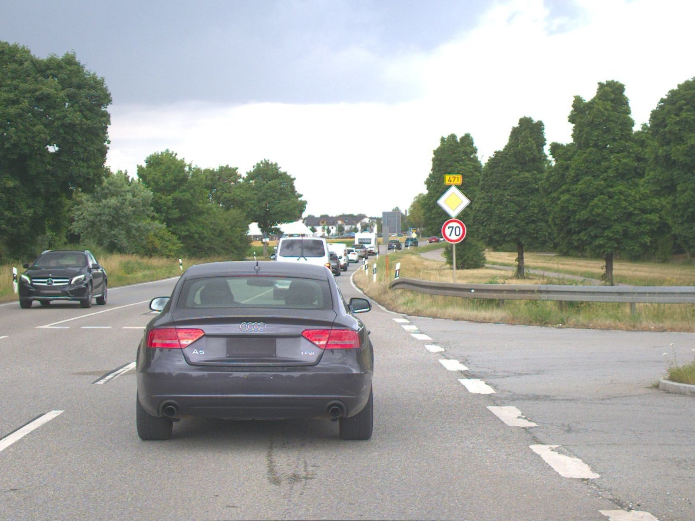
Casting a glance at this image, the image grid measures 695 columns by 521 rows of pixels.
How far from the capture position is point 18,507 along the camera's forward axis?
8.70 meters

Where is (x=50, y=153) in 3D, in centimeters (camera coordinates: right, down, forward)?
(-1210, -433, 6040)

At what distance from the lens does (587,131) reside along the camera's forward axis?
75.4 m

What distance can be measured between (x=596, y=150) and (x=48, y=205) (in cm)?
2818

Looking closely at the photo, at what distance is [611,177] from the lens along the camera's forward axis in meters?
73.7

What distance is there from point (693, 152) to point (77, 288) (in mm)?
26742

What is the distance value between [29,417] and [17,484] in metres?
3.79

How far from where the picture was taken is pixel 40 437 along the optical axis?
11853 mm

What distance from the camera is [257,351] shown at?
10.5 metres

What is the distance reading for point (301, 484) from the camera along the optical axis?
956cm

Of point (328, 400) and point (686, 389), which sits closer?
point (328, 400)

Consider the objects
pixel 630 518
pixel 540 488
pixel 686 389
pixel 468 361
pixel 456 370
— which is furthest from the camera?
pixel 468 361

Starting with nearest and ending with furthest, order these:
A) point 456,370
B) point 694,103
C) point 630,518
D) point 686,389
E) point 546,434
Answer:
1. point 630,518
2. point 546,434
3. point 686,389
4. point 456,370
5. point 694,103

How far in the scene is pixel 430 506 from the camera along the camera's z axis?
8.85 m

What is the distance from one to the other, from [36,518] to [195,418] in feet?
7.24

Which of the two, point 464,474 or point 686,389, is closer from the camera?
point 464,474

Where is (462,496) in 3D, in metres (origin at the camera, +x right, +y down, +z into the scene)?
(0.70, 1.43, 9.09)

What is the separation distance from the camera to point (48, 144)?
59.5 meters

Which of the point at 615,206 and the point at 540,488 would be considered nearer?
the point at 540,488

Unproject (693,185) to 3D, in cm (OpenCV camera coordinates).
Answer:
(1296, -279, 5600)

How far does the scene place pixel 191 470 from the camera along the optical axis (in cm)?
1015

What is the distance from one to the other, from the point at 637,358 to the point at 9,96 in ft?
146

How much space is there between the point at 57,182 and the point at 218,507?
53869 mm
